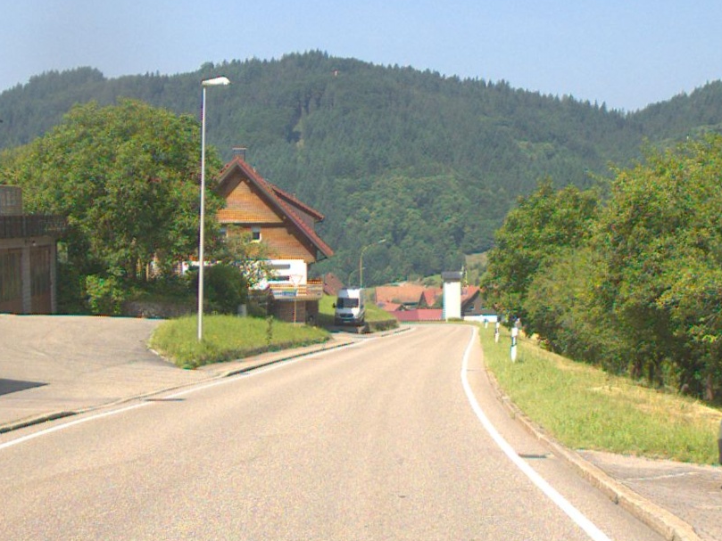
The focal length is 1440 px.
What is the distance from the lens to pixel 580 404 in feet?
71.5

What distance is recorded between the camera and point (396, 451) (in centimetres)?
1680

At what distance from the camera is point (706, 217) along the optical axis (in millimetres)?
28682

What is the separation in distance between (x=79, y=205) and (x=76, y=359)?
40.5m

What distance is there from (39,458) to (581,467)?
5.90 meters

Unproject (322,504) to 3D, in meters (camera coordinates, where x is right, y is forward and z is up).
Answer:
(-0.32, 12.05, -1.87)

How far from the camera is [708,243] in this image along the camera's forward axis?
28.0 meters

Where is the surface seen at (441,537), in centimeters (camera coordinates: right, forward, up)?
(58, 1038, -185)

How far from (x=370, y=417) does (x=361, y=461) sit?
6.71m

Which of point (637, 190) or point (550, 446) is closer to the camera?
point (550, 446)

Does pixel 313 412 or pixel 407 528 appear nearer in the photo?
pixel 407 528

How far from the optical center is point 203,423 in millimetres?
20823

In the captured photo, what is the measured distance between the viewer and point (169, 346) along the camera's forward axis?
43.1m

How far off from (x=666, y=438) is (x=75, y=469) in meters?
6.51

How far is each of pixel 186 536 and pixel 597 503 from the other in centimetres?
395

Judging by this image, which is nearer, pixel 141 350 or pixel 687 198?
pixel 687 198

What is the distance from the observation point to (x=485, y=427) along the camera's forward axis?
2050cm

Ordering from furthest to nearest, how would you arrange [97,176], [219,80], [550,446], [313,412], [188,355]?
[97,176], [219,80], [188,355], [313,412], [550,446]

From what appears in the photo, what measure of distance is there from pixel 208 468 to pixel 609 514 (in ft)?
15.4

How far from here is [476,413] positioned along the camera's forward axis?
23.0m

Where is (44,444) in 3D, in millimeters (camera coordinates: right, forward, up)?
(-3918, 17717, -2051)

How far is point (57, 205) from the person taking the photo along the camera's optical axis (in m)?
79.4

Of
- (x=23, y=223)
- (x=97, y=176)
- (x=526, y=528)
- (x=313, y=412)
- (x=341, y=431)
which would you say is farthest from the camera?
(x=97, y=176)
